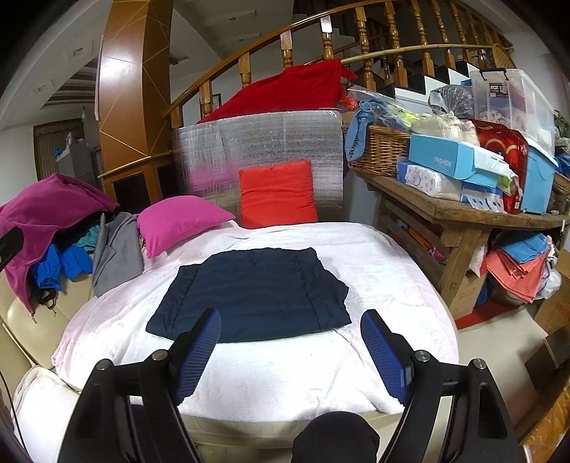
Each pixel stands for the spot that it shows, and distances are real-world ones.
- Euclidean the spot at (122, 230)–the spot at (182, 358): 105 centimetres
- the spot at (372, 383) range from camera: 35 centimetres
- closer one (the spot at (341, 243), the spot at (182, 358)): the spot at (182, 358)
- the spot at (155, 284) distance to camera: 68 centimetres
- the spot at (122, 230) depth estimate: 81 centimetres
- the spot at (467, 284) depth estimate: 75 centimetres
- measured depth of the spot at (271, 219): 109 centimetres
